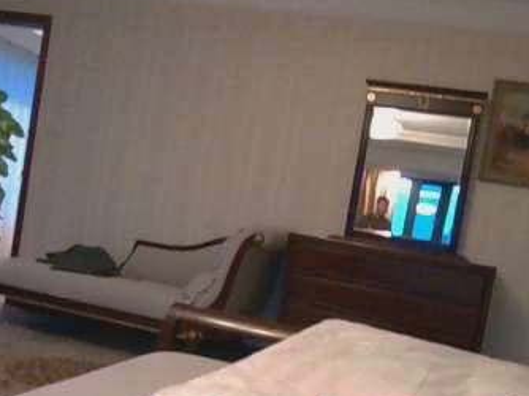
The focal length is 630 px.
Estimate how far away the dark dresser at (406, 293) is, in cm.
339.9
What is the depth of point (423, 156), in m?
3.784
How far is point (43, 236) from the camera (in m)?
4.355
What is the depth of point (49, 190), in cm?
434.2
